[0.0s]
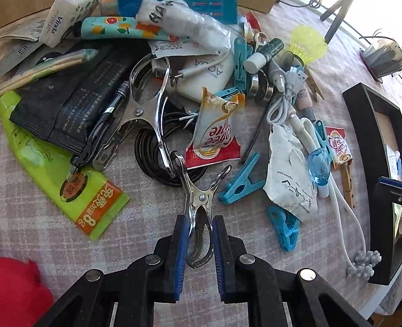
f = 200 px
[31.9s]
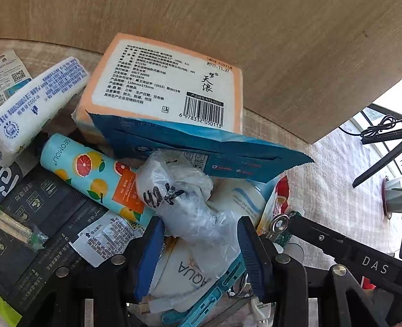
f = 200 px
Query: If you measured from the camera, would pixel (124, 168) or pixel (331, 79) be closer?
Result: Pixel (124, 168)
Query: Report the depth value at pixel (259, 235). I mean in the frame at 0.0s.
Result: 6.5 in
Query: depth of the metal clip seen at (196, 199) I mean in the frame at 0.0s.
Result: 5.4 in
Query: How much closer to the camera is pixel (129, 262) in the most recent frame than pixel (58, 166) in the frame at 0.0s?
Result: 1.8 in
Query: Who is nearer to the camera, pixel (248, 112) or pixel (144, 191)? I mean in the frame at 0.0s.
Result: Pixel (144, 191)
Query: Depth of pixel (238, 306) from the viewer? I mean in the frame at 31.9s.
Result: 5.8 in
